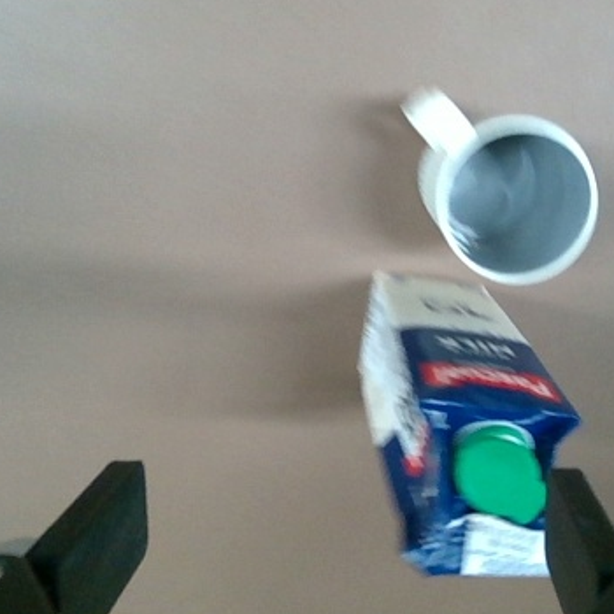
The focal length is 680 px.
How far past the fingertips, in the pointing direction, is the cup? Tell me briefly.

Around 287 mm to go.

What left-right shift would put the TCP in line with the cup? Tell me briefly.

Estimate: 87 mm right.

